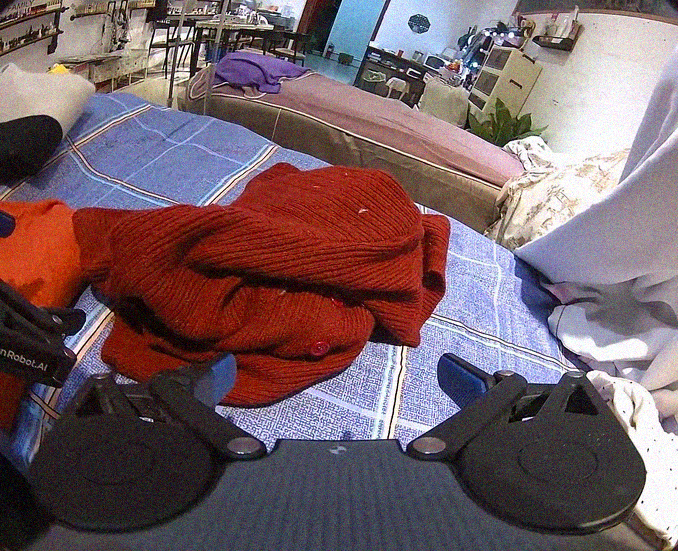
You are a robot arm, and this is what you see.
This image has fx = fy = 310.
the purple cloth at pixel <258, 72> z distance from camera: 91.1 cm.
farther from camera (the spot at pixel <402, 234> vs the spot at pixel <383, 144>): The spot at pixel <383, 144>.
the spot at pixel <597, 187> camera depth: 69.4 cm.
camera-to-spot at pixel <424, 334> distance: 41.2 cm.
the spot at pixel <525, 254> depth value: 56.3 cm.
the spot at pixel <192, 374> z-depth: 9.4 cm.
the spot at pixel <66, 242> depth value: 25.2 cm.
